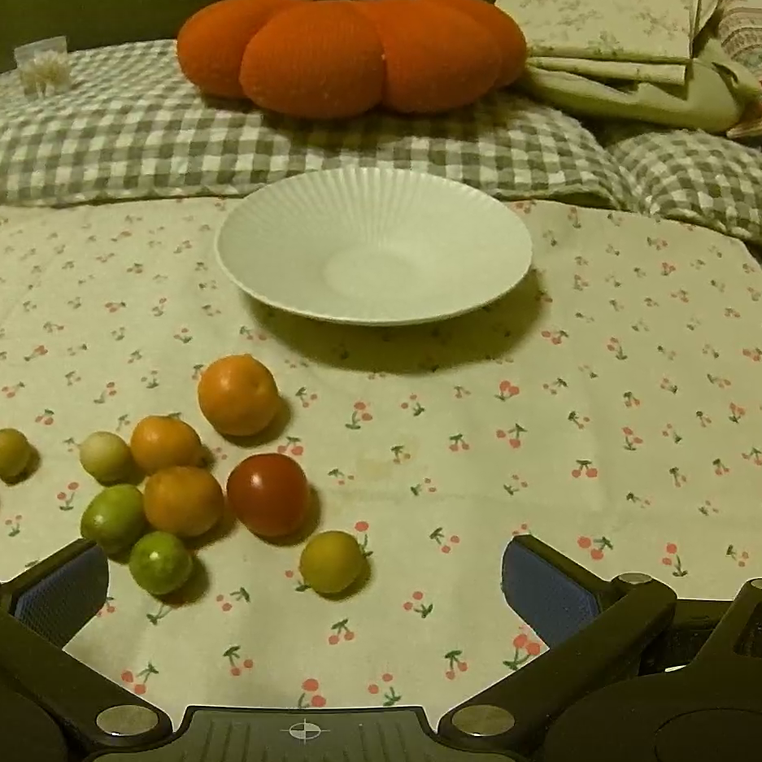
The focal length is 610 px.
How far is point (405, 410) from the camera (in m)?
0.326
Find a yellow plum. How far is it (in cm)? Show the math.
Position in the image: (332, 560)
Edge pixels: (308, 585), (354, 538)
Apparent size = sqrt((354 - 308)^2 + (585 - 538)^2) = 66 px
Real size ≈ 2.8 cm
Distance = focal length * real size / apparent size = 610 * 2.8 / 66 = 25.9 cm
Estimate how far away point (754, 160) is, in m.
0.487
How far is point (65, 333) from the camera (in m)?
0.399
